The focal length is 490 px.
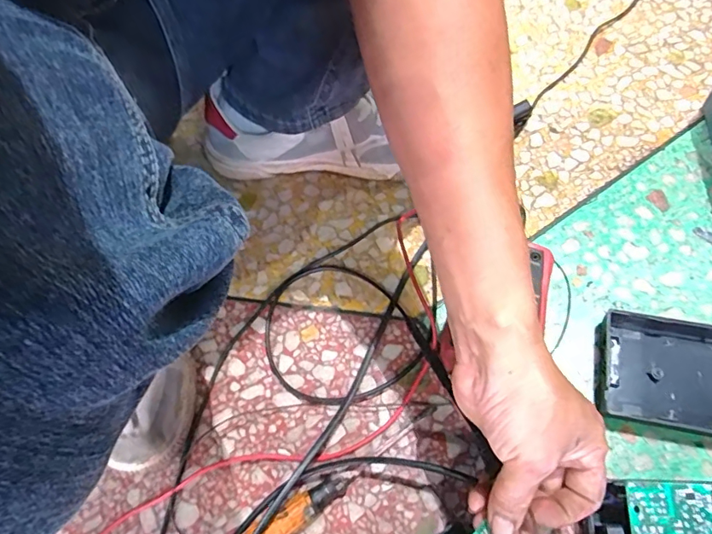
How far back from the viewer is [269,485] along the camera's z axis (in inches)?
15.31

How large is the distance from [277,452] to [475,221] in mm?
254

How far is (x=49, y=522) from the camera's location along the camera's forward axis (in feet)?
0.439

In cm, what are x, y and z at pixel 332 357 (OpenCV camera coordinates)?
(-2.0, 7.9, 43.3)

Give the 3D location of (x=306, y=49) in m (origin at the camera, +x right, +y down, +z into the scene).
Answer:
(-0.039, -0.175, 0.398)

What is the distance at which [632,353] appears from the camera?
0.400 m

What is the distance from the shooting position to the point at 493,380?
0.884 ft

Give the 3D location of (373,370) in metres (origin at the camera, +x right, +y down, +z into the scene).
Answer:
(0.016, 0.089, 0.423)

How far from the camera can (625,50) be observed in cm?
57.0

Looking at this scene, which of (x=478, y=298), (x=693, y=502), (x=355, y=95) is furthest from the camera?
(x=355, y=95)

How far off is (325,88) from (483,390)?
10.68 inches

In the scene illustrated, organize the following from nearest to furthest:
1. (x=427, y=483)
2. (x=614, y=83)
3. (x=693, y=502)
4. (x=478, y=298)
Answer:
(x=478, y=298) < (x=693, y=502) < (x=427, y=483) < (x=614, y=83)

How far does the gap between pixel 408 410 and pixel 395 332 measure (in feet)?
0.227

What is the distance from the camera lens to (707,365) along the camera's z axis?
1.278 feet

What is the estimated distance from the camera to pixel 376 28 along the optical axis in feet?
0.873

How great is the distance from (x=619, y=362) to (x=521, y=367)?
185 mm

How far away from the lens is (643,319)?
39.5cm

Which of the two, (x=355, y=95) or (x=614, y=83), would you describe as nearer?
(x=355, y=95)

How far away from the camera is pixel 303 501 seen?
0.361m

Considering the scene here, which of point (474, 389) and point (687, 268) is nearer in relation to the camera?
point (474, 389)

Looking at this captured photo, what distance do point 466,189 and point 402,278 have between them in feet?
0.658

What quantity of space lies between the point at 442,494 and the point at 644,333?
0.218m

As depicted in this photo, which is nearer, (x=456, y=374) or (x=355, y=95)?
(x=456, y=374)
